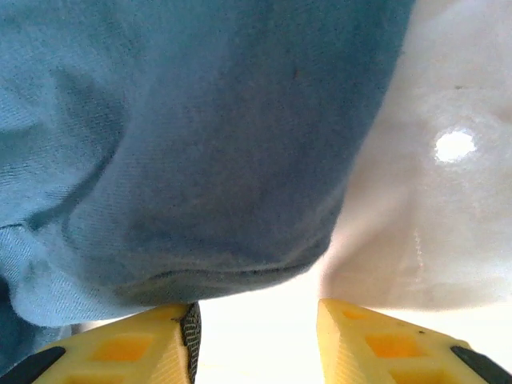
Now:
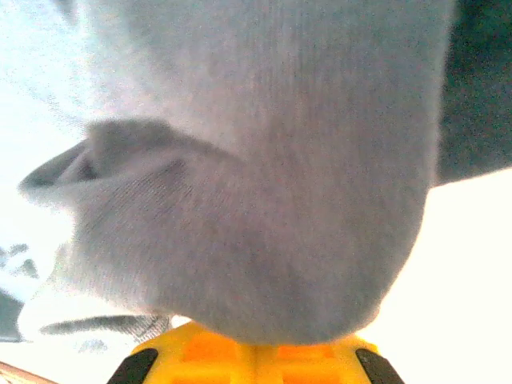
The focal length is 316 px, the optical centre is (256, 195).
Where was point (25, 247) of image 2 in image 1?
out of view
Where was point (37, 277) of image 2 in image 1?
out of view
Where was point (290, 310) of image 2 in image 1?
moved
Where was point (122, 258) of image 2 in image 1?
out of view
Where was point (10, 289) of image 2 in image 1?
out of view
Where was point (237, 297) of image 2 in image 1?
moved
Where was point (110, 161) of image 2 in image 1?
out of view
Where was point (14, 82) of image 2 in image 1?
out of view
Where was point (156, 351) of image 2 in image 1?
on the gripper
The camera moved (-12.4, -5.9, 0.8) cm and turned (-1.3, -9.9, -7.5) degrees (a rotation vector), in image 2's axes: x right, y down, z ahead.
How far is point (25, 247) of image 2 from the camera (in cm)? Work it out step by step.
In image 1: out of view, so can't triangulate
Depth ~ 22.2 cm
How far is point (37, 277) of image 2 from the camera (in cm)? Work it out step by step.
In image 1: out of view, so can't triangulate
Depth ~ 24.0 cm
